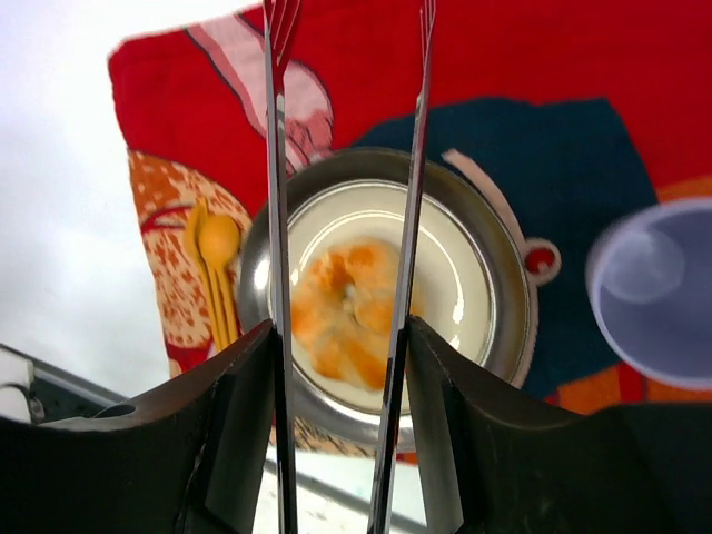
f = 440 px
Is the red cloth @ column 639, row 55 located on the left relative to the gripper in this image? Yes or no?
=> no
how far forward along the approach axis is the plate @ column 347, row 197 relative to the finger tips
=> 168 millimeters
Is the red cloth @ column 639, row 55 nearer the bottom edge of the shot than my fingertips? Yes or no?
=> no
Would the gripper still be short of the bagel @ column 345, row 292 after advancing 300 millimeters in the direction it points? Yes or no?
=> no
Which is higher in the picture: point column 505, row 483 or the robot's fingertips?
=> the robot's fingertips
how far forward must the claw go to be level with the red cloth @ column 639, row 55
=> 182 millimeters
